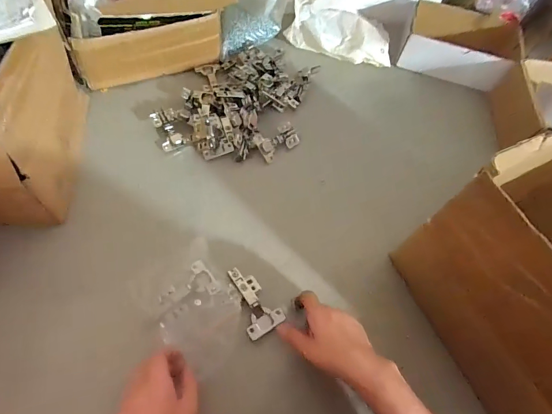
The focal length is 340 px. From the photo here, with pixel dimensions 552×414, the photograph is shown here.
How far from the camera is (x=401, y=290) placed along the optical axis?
0.580 metres

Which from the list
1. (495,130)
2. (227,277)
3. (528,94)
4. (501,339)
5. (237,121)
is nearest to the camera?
(501,339)

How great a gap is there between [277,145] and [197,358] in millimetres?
417

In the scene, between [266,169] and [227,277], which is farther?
[266,169]

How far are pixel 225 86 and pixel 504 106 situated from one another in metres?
0.622

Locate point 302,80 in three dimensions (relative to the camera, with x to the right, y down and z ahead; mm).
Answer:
(59, -293, 801)

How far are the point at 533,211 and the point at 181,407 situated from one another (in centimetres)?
71.8

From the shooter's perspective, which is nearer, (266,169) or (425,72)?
(266,169)

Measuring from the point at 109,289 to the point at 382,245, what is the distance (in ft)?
1.575

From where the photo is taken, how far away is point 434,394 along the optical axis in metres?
0.532

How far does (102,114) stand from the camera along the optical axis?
2.262 ft

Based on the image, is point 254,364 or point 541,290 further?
point 254,364

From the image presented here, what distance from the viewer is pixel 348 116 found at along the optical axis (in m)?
0.814

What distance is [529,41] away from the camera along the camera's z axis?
0.942 m

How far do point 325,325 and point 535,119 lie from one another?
0.619m

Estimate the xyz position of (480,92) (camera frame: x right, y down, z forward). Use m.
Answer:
(0.487, -0.274, 0.865)

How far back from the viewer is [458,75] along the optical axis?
0.856m

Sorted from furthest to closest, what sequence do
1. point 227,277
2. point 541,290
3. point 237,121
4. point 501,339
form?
1. point 237,121
2. point 227,277
3. point 501,339
4. point 541,290

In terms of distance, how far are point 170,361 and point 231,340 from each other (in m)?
0.096

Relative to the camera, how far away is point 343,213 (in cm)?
68.4

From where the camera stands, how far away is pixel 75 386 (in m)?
0.508

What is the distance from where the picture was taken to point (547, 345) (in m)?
0.377

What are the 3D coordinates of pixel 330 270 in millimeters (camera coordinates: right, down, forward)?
(96, 114, 627)
